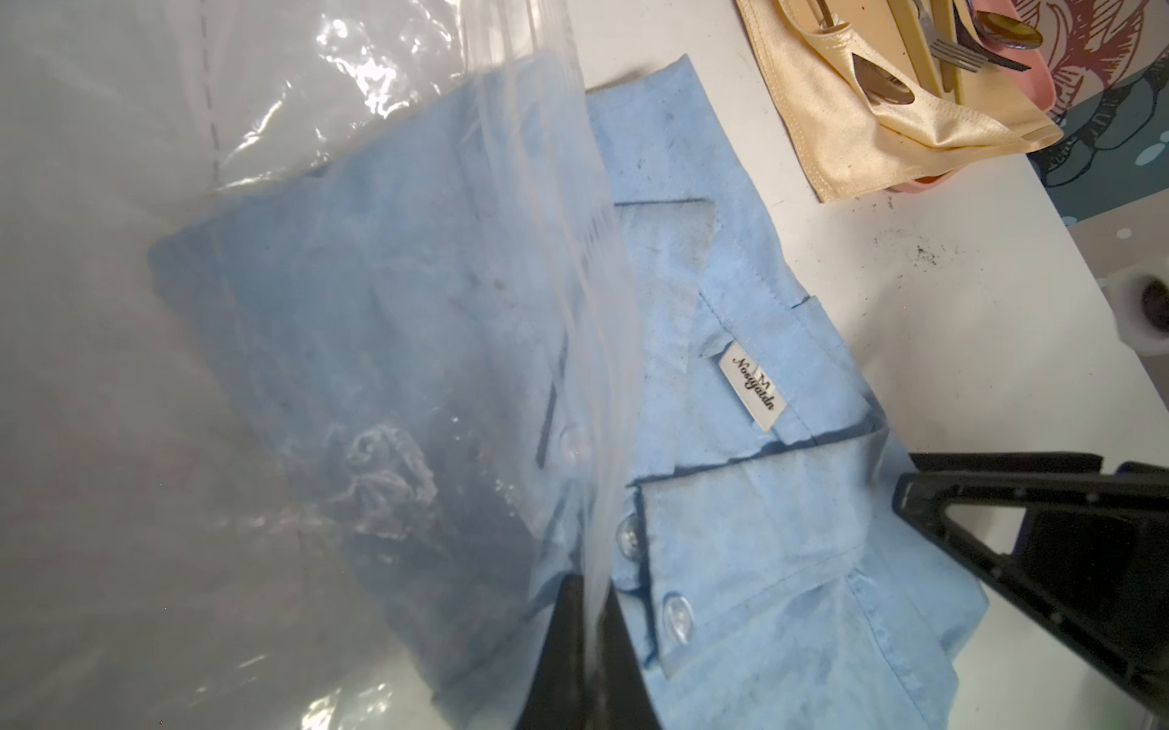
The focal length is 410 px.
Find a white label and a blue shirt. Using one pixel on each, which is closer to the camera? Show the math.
White label: at (752, 386), depth ≈ 16.2 cm
Blue shirt: at (359, 292), depth ≈ 11.2 cm
Depths: 11.2 < 16.2
Closer to the camera: blue shirt
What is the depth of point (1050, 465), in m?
0.16
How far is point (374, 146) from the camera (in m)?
0.12
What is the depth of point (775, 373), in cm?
17.0
